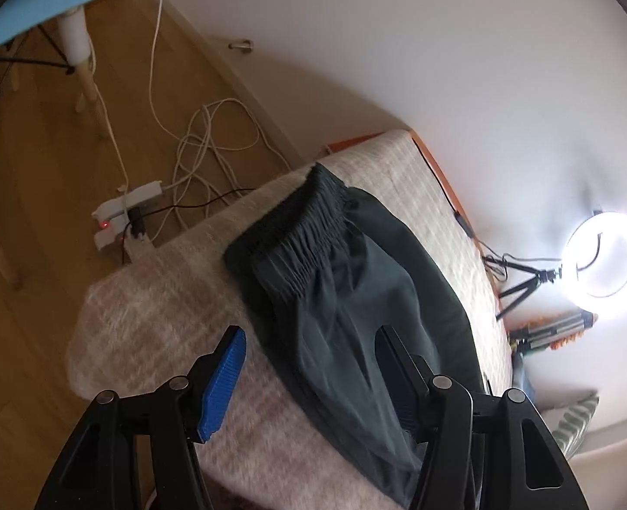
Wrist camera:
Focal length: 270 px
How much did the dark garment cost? Can't tell from the photo.
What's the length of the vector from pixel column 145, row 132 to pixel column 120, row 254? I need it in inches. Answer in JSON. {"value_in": 10.7}
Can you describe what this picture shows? Two black gripper arms, one with a visible blue pad, reach toward a dark garment with a gathered waistband lying on a light covered surface, with white cables on a wooden floor and a glowing ring light nearby.
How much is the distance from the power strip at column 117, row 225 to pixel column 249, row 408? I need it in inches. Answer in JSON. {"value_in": 15.3}
